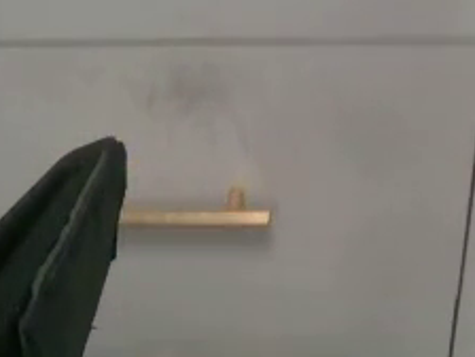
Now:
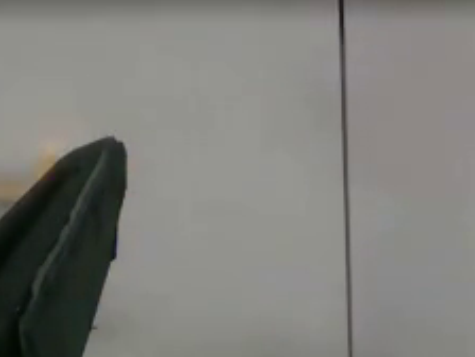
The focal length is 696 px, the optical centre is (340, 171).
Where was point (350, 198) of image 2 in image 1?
out of view
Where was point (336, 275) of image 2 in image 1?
out of view
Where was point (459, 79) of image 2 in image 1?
out of view
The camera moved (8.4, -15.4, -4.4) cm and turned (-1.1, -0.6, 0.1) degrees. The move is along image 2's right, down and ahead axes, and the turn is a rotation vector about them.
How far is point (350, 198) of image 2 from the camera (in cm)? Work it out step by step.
Match in image 1: out of view, so can't triangulate
Depth ~ 38.6 cm
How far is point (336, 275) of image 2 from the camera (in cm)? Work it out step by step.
Match in image 1: out of view, so can't triangulate
Depth ~ 43.3 cm
